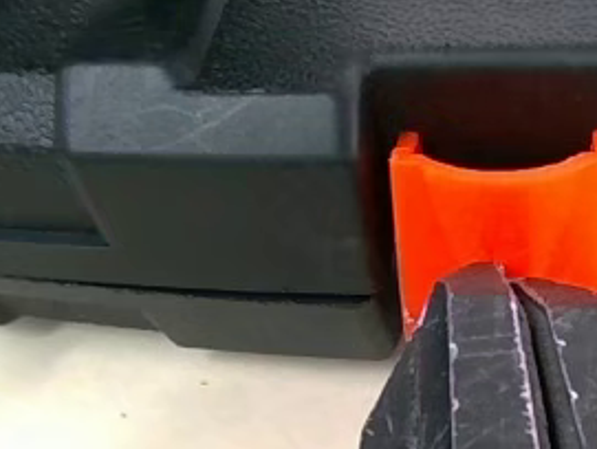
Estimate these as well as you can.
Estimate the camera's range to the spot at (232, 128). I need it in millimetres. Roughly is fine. Around 112 mm.
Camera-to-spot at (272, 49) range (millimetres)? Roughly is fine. Maybe 116 mm.
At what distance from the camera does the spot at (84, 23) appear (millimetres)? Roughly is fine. Approximately 127 mm.
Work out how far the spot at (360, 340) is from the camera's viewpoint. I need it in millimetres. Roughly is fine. It's roughly 140 mm from the lens.
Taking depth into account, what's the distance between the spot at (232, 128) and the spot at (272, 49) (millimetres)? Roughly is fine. That's roughly 12 mm.
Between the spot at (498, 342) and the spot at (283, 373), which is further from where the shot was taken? The spot at (283, 373) lies farther out.
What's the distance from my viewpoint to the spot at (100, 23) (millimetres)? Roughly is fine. Roughly 126 mm from the viewpoint.
